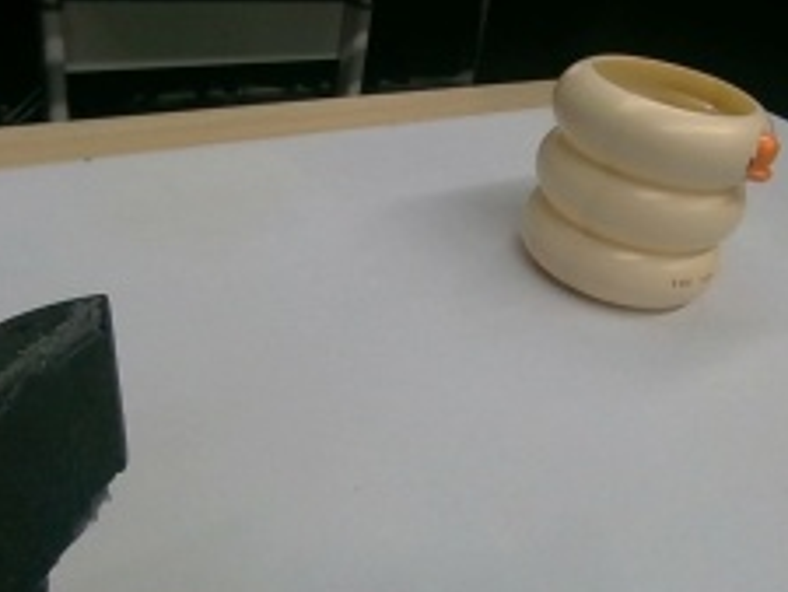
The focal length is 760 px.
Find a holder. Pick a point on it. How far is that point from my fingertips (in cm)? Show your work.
Where the fingertips would meet: pixel (488, 323), depth ≈ 11.4 cm
Holder: pixel (653, 187), depth ≈ 33.3 cm
Forward = object depth - fingertip depth = 33.3 - 11.4 = 21.9 cm
Right of the fingertips ≈ 9.1 cm
Down from the fingertips ≈ -4.5 cm
Distance = √(forward² + right² + down²) = √(21.9² + 9.1² + (-4.5)²) = 24.1 cm
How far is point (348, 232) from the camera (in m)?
0.385
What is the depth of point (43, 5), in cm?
144.2
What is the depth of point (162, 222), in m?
0.363
